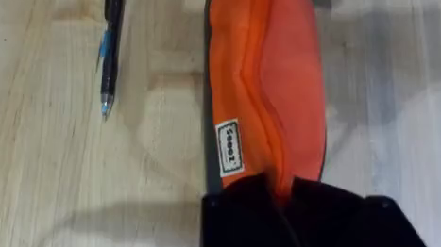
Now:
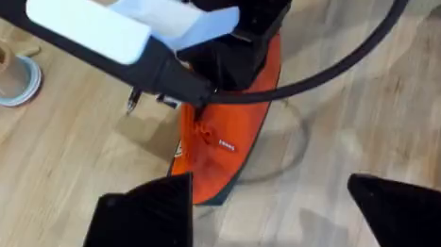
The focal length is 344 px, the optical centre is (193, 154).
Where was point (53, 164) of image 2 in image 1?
out of view
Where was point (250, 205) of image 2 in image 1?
hidden
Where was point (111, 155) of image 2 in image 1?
[99, 191]
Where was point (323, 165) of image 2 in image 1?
[426, 124]
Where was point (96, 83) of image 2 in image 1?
[33, 77]
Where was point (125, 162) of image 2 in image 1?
[126, 198]
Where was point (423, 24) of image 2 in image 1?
out of view
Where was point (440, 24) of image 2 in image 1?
out of view
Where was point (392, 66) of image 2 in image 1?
out of view
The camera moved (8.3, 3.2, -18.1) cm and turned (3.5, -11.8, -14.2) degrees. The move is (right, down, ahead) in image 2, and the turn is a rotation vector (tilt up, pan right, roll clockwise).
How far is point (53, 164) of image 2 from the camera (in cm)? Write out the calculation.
Match in image 1: out of view, so can't triangulate
Depth ≈ 46.1 cm
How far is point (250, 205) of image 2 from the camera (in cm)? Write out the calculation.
Match in image 1: hidden, so can't triangulate
Depth ≈ 41.2 cm
